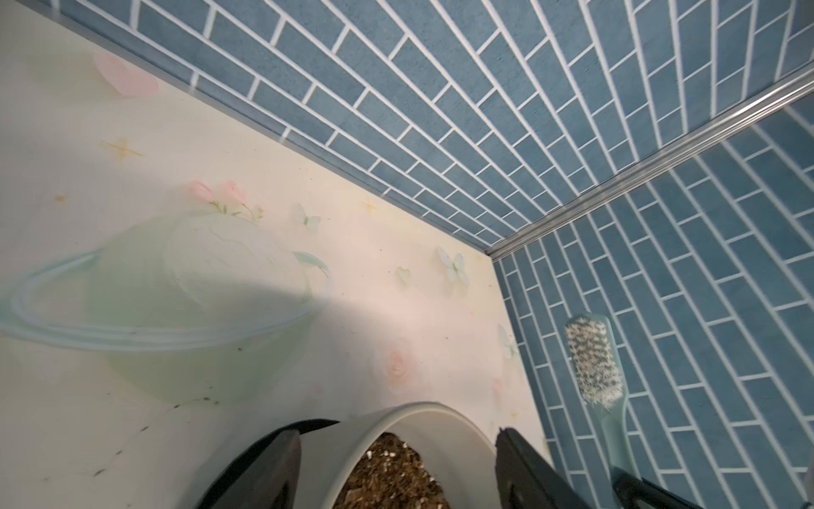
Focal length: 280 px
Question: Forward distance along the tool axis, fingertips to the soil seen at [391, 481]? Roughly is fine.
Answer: 0.07 metres or so.

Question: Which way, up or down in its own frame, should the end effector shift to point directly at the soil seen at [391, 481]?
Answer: Move down.

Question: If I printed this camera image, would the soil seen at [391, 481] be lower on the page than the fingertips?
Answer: Yes.

